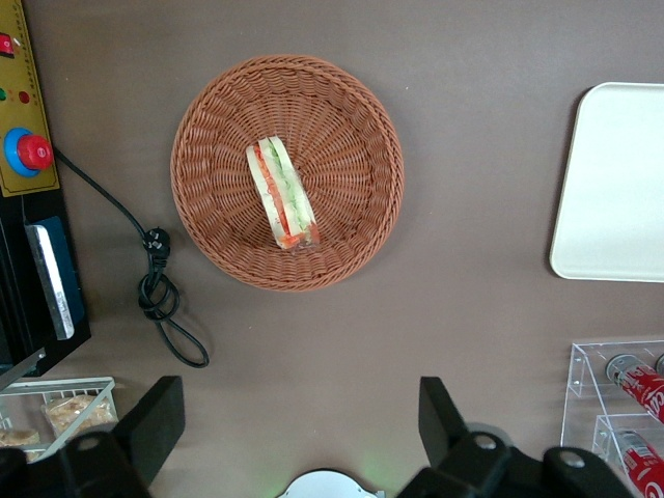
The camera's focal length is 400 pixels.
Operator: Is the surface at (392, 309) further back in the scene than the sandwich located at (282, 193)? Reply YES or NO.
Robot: YES
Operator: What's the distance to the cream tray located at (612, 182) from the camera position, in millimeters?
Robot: 548 millimeters
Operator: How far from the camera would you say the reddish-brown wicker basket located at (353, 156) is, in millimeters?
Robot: 532 millimeters
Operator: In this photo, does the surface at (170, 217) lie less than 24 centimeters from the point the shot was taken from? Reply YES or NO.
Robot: NO
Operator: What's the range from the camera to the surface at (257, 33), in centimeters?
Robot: 50.8 centimeters
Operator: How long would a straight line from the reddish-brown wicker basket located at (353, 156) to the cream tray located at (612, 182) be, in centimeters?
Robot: 35.8 centimeters
